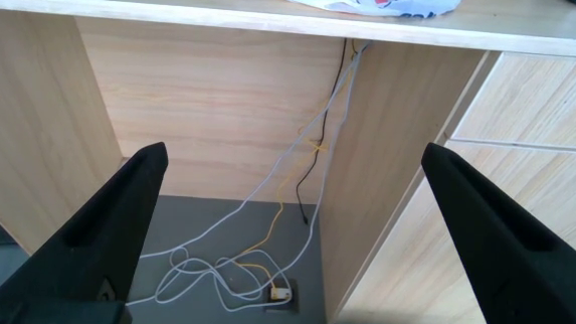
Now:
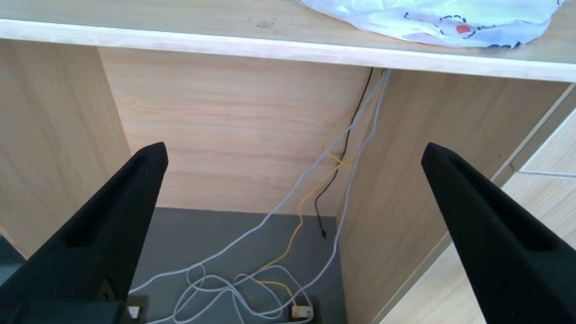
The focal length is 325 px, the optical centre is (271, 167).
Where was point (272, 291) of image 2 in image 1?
[253, 273]
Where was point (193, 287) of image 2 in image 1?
[176, 269]
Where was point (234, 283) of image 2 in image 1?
[216, 266]
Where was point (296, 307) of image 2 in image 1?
[274, 289]
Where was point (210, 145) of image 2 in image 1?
[192, 130]
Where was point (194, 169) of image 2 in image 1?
[178, 155]
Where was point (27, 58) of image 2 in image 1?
[6, 38]
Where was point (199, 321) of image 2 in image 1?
[181, 301]
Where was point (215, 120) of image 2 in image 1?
[195, 105]
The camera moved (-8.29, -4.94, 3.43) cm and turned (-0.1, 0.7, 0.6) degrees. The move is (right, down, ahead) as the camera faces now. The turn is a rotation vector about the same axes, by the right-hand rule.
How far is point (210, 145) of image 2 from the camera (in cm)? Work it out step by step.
Same point in image 1: (192, 130)
Lens distortion: small
Corrected for the turn = (192, 130) rotated by (0.1, -0.7, -0.6) degrees = (187, 130)
Disparity in x = 187 - 210 = -23 px
Pixels from centre = 187 - 271 = -84 px
Depth = (focal length * move right - pixels from centre * move ahead) / disparity = (325 * (-8.29) - (-84) * 3.43) / (-23) = (-2694.25 - (-288.12)) / (-23) = -2406.13 / (-23) = 104.6 cm
